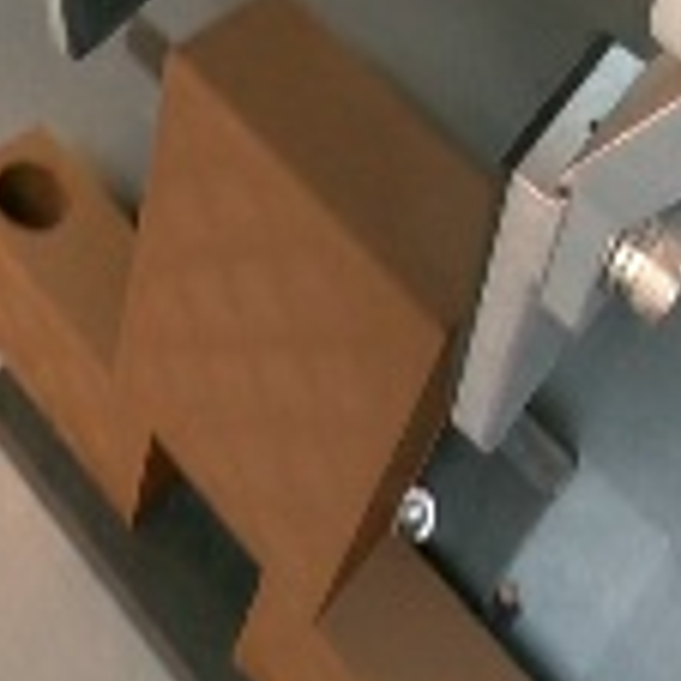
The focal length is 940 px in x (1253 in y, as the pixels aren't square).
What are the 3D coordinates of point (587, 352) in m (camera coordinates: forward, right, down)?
(0.230, 0.058, 0.002)

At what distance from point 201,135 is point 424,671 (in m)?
0.096

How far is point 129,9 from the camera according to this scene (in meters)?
0.162

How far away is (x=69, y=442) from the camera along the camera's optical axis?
0.229 meters

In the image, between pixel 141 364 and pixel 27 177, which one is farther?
pixel 27 177

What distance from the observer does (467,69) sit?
0.788ft

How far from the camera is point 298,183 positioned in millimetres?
151

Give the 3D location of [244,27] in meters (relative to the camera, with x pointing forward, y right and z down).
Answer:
(0.167, -0.017, -0.042)

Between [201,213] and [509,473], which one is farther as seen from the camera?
[509,473]

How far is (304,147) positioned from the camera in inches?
6.11

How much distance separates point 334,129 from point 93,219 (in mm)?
91

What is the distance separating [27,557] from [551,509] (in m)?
0.147

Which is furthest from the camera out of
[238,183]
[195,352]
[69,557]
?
[69,557]

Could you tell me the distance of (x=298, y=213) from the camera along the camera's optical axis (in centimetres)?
15.3

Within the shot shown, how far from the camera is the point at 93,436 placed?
0.220 meters

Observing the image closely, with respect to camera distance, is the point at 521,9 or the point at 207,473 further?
the point at 521,9

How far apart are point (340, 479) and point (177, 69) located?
6.1 centimetres

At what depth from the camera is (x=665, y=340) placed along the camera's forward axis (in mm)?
226

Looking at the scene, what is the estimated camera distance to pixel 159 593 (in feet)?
0.719

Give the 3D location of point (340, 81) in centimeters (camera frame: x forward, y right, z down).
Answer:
(16.8, 0.0, -3.4)

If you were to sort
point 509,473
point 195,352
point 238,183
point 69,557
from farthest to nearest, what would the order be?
1. point 69,557
2. point 509,473
3. point 195,352
4. point 238,183

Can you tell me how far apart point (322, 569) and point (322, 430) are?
0.026 metres
